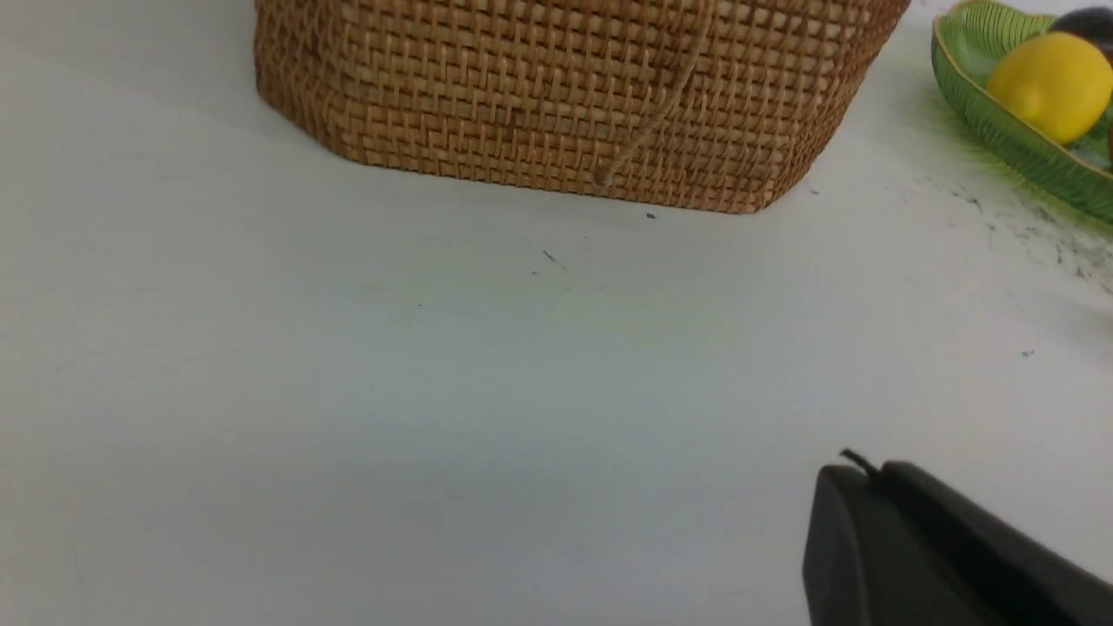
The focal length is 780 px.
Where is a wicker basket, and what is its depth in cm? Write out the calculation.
Position in the image: (564, 96)
Edges: (270, 106), (848, 106)
Apparent size = 848 - 270 = 578 px
Physical size ≈ 24.0 cm
Distance = focal length * physical size / apparent size = 780 * 24.0 / 578 = 32.4 cm
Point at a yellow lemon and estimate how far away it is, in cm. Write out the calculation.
Position in the image: (1051, 86)
Edges: (1025, 124), (1084, 40)
Apparent size = sqrt((1084 - 1025)^2 + (124 - 40)^2) = 103 px
Physical size ≈ 6.1 cm
Distance = focal length * physical size / apparent size = 780 * 6.1 / 103 = 46.2 cm
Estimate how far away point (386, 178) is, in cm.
31.8
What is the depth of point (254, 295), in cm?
25.5
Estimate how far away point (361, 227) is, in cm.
29.4
